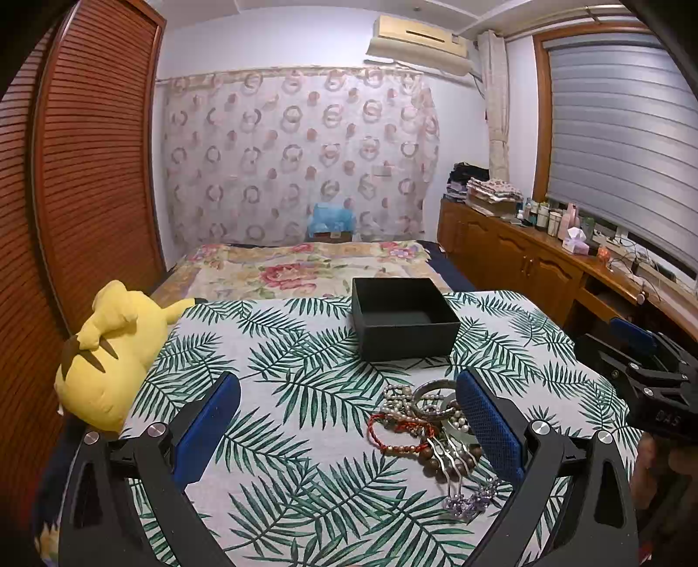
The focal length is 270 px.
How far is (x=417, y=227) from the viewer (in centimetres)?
228.1

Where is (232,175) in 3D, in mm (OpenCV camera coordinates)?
(-919, -962, 1830)

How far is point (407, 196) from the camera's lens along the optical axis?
7.017 ft

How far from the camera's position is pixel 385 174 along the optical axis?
2.043 meters

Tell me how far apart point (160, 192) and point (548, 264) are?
2.831m

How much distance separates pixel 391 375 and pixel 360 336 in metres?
0.063

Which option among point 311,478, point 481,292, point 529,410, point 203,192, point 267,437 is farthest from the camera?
point 203,192

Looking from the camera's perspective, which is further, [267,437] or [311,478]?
[267,437]

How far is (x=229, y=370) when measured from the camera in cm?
31.0

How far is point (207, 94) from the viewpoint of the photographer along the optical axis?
144.4 centimetres

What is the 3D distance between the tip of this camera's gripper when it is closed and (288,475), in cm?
15.5

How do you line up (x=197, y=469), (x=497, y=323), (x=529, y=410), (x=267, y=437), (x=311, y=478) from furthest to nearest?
(x=497, y=323) > (x=529, y=410) > (x=267, y=437) > (x=311, y=478) > (x=197, y=469)

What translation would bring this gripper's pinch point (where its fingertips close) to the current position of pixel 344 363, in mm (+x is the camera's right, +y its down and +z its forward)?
(-5, 50, 207)

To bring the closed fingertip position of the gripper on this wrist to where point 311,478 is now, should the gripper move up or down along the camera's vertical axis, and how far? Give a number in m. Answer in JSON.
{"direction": "down", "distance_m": 0.129}

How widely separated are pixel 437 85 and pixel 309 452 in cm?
260.7

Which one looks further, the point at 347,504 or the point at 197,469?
the point at 347,504

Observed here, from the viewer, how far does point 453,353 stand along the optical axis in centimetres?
35.5

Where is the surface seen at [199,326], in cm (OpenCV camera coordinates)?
(-24.0, 4.7, 38.2)

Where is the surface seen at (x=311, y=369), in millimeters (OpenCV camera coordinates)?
(-46, 90, 323)

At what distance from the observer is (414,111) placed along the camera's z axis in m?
1.798

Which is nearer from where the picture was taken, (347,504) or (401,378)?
(347,504)

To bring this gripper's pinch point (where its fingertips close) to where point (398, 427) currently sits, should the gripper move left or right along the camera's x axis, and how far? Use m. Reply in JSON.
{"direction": "right", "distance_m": 0.052}

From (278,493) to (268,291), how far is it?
95.7 cm

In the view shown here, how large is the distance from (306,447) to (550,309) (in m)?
1.462

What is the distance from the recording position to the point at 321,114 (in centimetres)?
173.9

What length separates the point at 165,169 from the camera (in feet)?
5.433

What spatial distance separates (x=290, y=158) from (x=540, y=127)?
197.3 cm
